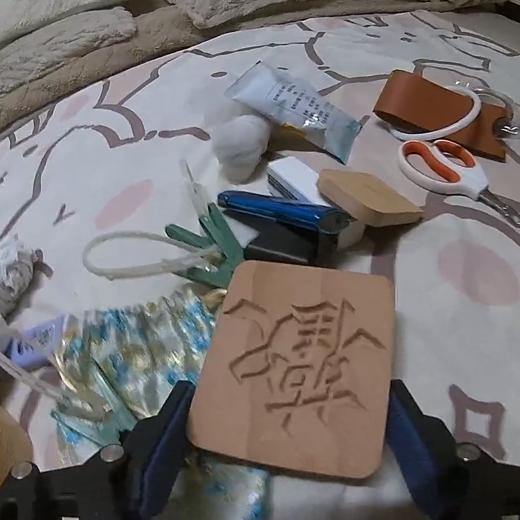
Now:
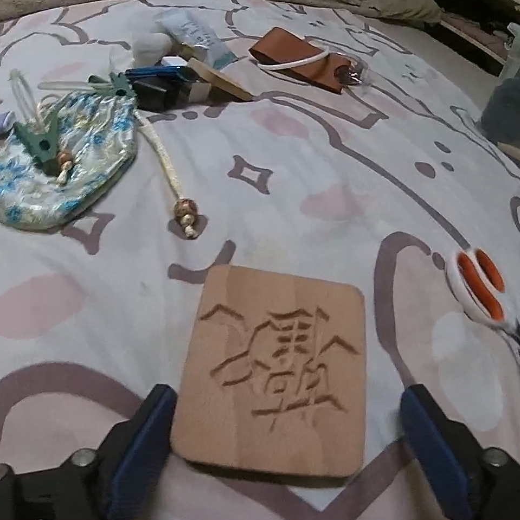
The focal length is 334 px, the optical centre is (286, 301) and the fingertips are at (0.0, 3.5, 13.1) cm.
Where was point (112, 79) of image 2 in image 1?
[205, 229]
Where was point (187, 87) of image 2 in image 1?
[333, 236]
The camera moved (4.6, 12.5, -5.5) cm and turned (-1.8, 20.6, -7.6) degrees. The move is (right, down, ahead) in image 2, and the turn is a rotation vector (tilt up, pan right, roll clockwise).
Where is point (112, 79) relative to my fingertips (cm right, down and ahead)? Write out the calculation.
In image 1: (205, 229)
Lens distortion: too large to triangulate
Depth by eye ≈ 18.6 cm
Right of the camera ≈ -13.2 cm
Down from the camera ≈ -16.8 cm
Offset = (right, down, depth) - fingertips = (-13.2, -16.8, 18.6) - (0.0, 3.5, 13.1) = (-13.2, -20.3, 5.5) cm
Between the fingers? no
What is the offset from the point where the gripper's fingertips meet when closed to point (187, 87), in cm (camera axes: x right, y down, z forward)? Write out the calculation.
In image 1: (333, 236)
Lens distortion: too large to triangulate
Depth by eye ≈ 20.6 cm
Right of the camera ≈ -7.5 cm
Down from the camera ≈ -16.2 cm
Offset = (right, down, depth) - fingertips = (-7.5, -16.2, 20.6) - (0.0, 3.5, 13.1) = (-7.5, -19.7, 7.5) cm
Between the fingers? no
